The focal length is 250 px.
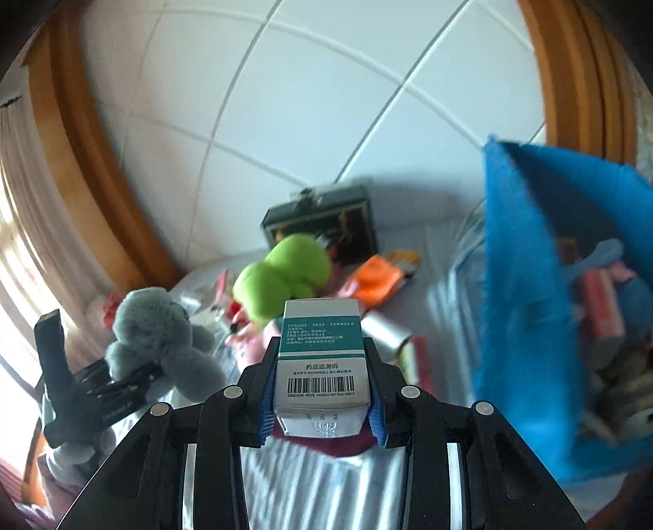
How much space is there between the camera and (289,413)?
0.274 ft

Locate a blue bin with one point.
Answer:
[527, 310]

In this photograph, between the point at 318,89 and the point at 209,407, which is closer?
the point at 209,407

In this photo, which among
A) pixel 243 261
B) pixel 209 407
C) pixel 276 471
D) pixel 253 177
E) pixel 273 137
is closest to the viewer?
pixel 209 407

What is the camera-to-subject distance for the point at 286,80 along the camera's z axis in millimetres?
515

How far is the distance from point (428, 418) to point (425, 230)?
0.699 meters

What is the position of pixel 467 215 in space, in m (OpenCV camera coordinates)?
(0.460, -0.199, 0.682)

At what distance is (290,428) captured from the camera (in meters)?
0.092

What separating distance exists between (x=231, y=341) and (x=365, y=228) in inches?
15.74

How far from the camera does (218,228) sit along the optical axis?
860mm

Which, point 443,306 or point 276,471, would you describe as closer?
point 276,471

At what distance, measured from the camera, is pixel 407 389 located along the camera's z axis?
76mm

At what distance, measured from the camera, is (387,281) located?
46.5cm

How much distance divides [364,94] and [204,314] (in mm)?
731

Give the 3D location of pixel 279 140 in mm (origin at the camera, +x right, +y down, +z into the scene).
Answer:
(-122, -394, 635)

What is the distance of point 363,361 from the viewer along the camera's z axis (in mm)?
95

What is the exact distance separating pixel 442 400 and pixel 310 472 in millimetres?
232

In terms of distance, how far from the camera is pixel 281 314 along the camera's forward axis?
476 millimetres

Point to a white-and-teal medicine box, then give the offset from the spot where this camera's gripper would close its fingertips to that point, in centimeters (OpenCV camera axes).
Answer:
[321,367], offset (-0.1, -0.2, -3.5)

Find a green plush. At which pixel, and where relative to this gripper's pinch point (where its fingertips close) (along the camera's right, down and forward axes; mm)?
[286,277], offset (-69, -38, 344)
